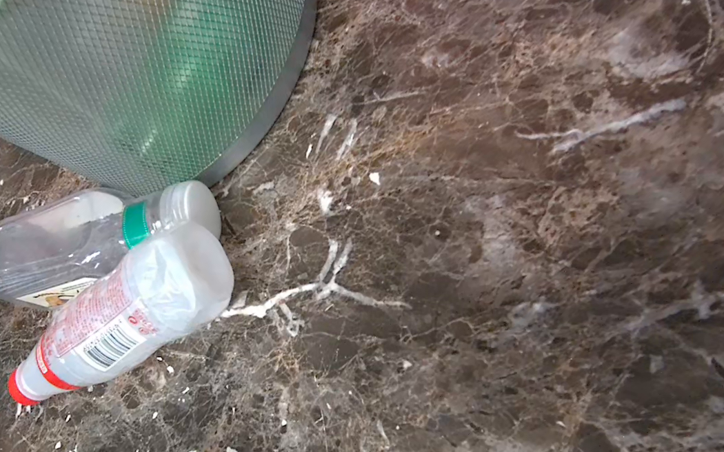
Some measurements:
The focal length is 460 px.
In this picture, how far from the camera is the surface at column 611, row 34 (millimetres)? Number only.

241

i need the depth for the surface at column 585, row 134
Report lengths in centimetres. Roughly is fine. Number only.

23

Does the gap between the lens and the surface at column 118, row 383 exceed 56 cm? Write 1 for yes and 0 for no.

0

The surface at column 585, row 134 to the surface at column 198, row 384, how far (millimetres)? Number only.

234

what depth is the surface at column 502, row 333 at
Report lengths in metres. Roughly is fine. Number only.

0.21

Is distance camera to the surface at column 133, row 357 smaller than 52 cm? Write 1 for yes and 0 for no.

1

